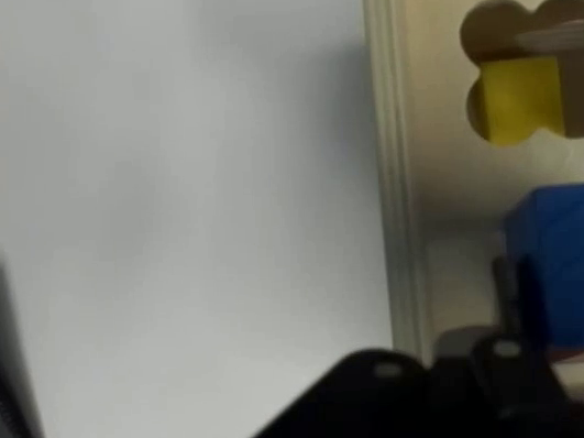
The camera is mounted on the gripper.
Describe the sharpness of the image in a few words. Somewhat soft and blurry
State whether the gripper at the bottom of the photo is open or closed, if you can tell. Hard to tell from this view
How much extra distance from the camera does the spot at pixel 58,370 have compared with the yellow block located at 521,99? Give it in centimeters. Answer in JSON. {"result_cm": 15.6}
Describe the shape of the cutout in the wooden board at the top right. The visible part of the cutout has rounded, scalloped lobes along its edge.
